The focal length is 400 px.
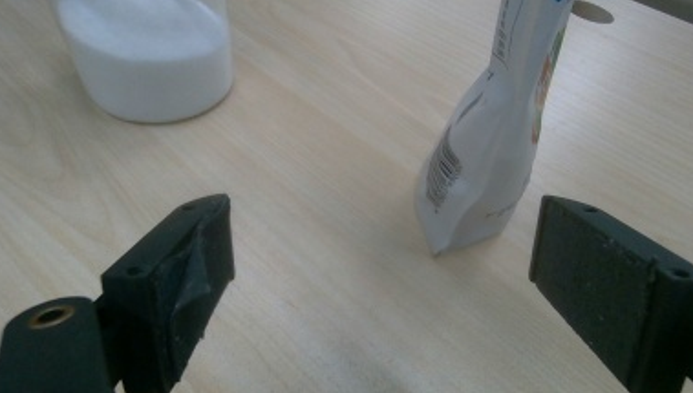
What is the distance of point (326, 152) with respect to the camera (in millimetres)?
210

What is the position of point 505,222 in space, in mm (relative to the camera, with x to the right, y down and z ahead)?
(74, 12, 184)

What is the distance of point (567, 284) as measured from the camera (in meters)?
0.088

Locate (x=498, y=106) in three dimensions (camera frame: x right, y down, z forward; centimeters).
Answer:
(4.9, -2.9, 12.9)

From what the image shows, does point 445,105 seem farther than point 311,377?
Yes

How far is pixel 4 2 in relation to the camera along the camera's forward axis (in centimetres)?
25.9

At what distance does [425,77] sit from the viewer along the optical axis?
268 millimetres

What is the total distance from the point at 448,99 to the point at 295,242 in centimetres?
14.5

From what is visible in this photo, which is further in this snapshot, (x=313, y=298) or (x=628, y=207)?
(x=628, y=207)

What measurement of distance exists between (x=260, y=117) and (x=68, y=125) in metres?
0.097

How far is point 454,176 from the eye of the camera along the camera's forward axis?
15.7 centimetres

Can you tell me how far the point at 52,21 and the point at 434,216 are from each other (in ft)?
0.903

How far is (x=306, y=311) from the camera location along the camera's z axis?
0.155 metres

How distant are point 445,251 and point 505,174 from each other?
0.150ft

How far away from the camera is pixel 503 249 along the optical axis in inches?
7.31

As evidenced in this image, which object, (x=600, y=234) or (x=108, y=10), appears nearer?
(x=600, y=234)

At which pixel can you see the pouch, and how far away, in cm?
[492,143], 13.7 cm

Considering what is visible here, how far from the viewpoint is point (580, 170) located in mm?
228
